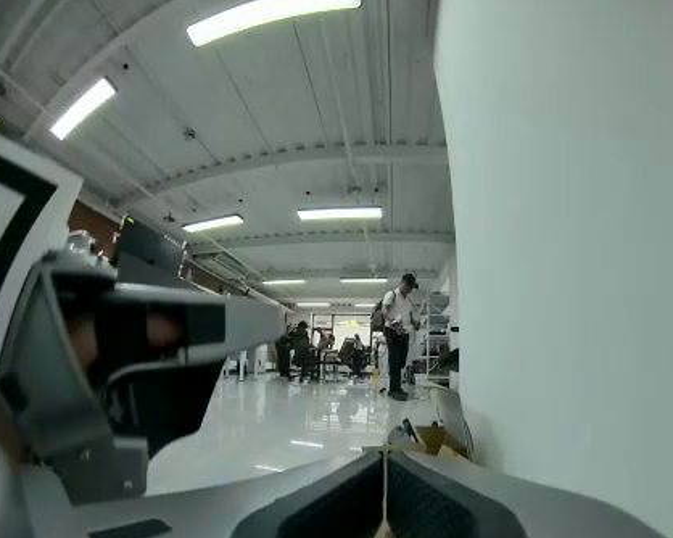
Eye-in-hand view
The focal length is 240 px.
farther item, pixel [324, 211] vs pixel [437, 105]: pixel [324, 211]
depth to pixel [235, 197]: 4.2 m
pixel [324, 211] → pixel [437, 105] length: 2.0 m
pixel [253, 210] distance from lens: 4.5 m
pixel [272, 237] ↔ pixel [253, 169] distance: 2.0 m
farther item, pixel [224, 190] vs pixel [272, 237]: pixel [272, 237]
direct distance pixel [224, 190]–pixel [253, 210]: 0.6 m
